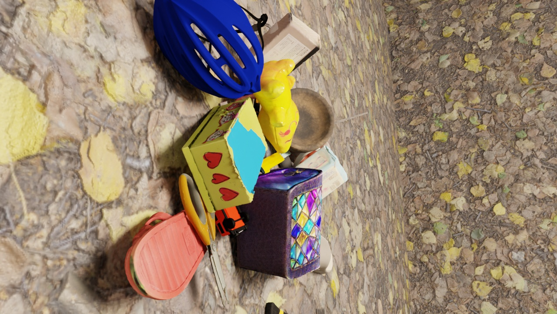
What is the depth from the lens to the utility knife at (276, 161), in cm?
90.5
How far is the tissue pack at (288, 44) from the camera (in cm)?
83.5
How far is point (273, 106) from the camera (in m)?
0.794
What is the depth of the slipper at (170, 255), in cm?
57.6
